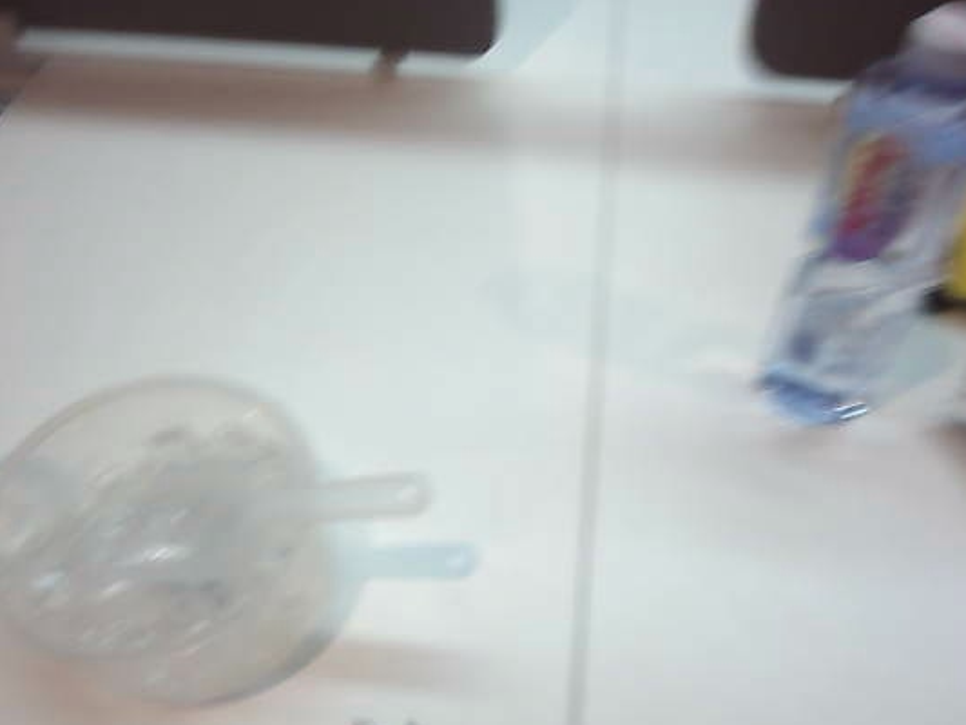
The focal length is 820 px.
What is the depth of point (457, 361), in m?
0.526
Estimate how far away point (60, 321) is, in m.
0.552
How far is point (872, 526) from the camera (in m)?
0.447
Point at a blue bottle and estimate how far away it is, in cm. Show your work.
Position in the image: (928, 109)
Edge pixels: (827, 181), (950, 237)
Apparent size = sqrt((950 - 827)**2 + (237 - 181)**2) = 135 px
True size ~ 5.9 cm
Distance = focal length * true size / apparent size = 820 * 5.9 / 135 = 35.8 cm
